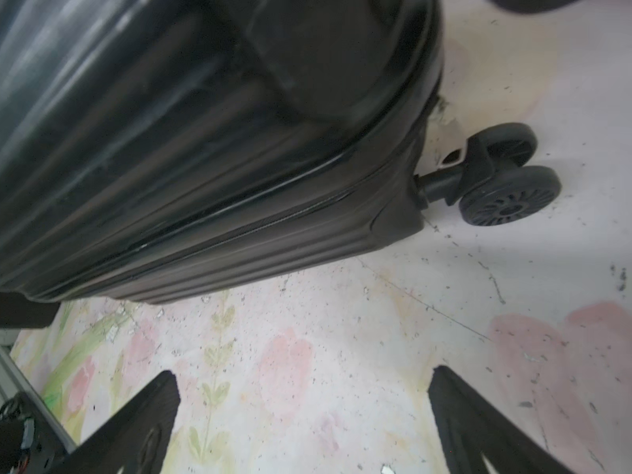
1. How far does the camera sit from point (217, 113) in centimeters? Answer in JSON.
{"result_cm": 7.6}
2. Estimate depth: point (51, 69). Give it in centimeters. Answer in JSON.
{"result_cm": 6.7}
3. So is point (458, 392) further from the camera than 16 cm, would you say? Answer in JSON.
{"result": false}
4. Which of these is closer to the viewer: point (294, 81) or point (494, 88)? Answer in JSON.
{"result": "point (294, 81)"}
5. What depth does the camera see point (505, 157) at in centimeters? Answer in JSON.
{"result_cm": 17.2}
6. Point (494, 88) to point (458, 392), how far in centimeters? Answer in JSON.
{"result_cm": 24.5}
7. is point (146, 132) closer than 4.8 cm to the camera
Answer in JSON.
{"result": false}
